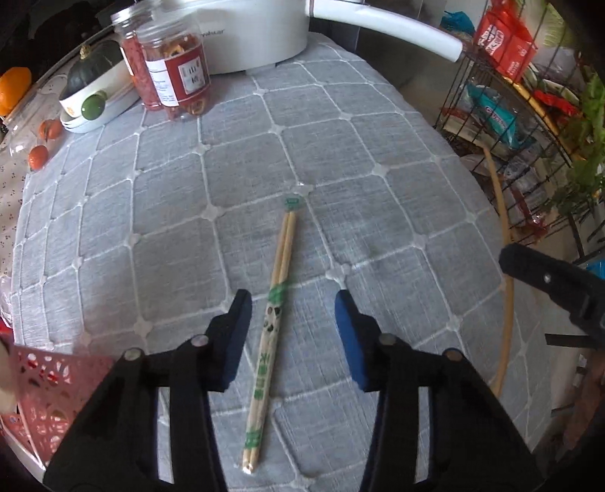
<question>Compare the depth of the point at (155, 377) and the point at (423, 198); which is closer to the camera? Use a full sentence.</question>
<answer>Between the point at (155, 377) and the point at (423, 198), the one more in the foreground is the point at (155, 377).</answer>
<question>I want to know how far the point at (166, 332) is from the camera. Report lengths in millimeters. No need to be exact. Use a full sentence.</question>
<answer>The point at (166, 332) is at a depth of 133mm.</answer>
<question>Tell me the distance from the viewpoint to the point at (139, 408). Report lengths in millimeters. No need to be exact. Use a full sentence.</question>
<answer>Looking through the camera, the point at (139, 408) is about 44mm away.</answer>
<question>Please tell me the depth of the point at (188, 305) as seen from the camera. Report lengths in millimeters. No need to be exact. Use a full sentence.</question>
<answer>The point at (188, 305) lies at roughly 142mm from the camera.</answer>
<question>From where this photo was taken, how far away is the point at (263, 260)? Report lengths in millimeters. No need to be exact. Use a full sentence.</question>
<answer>The point at (263, 260) is at a depth of 156mm.</answer>
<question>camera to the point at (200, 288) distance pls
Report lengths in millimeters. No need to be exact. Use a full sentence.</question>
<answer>From the viewpoint of this photo, the point at (200, 288) is 146mm away.</answer>
